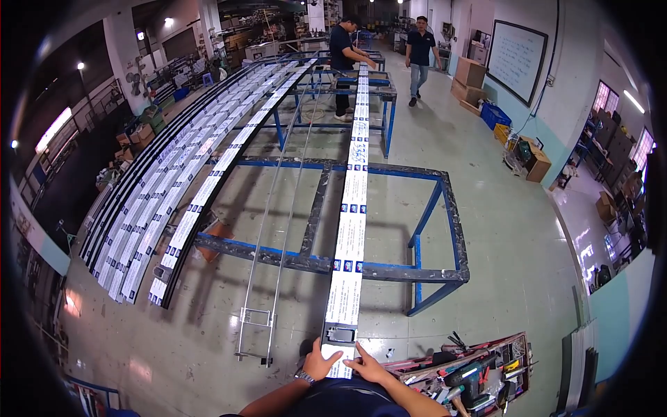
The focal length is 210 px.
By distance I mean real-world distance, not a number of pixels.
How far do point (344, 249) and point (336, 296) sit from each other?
0.578 ft

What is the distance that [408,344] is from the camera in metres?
1.130

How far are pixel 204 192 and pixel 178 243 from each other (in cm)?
31.0

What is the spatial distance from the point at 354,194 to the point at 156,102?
438.0 cm

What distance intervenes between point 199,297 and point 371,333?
1370 millimetres

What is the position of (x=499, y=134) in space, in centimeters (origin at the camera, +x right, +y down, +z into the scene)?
(265.8, -109.9, 259.1)

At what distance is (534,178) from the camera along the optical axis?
6.493 ft

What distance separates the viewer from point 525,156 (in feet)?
6.301

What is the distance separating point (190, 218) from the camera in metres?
0.831

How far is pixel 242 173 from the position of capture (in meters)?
2.156

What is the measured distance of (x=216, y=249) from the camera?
2.655ft

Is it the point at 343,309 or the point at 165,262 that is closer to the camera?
the point at 343,309

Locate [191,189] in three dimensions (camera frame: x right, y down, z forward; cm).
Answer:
(-170.0, -13.9, 206.9)

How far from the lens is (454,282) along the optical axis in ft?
2.304

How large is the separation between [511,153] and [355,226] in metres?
2.928

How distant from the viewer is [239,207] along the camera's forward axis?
6.225 ft

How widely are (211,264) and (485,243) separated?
243.1 cm

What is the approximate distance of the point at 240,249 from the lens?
0.802 m

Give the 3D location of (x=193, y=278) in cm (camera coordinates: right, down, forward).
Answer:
(-124.1, 66.9, 145.7)
